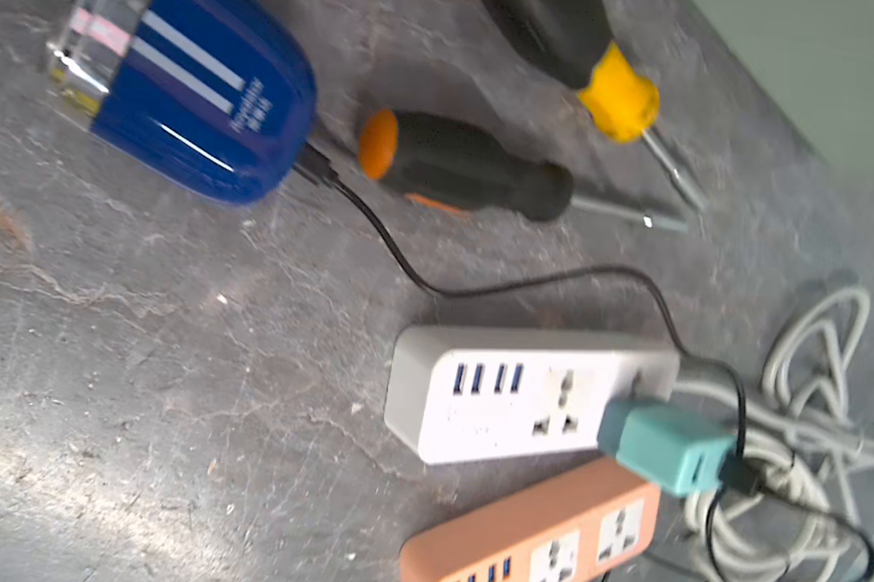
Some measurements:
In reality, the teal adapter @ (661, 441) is 4 centimeters wide.
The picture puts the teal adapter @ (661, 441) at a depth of 24 centimeters.
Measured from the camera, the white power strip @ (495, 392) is 23 centimeters away.
